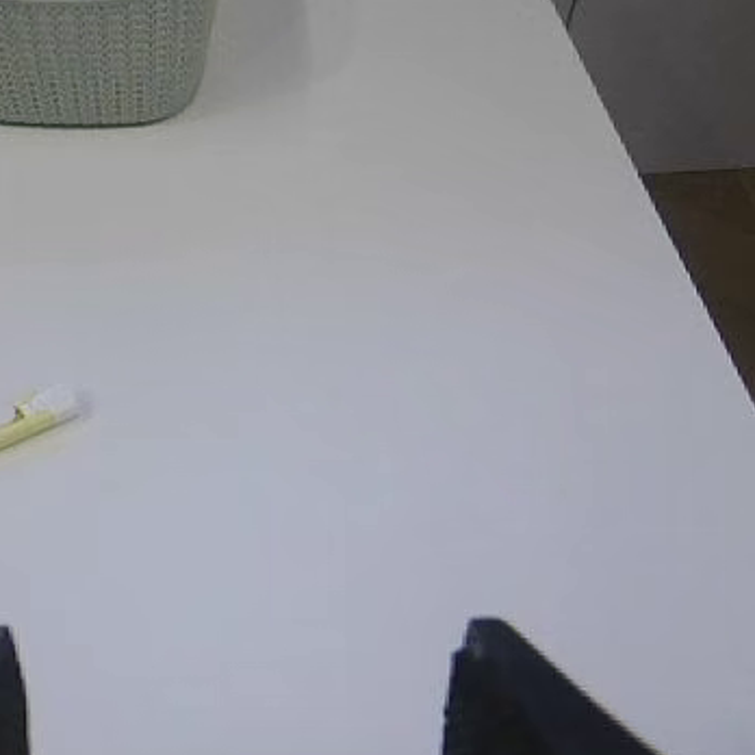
Approach-axis distance from fingertips to the basket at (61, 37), please. [cm] Leave out the unit.
42.1

Must the jaws be moved left so they line up with the basket?
yes

by how far is the basket above or below the gripper axis in the wrist cam image
[cm] Leave out the unit. Positive means up.
+3.3

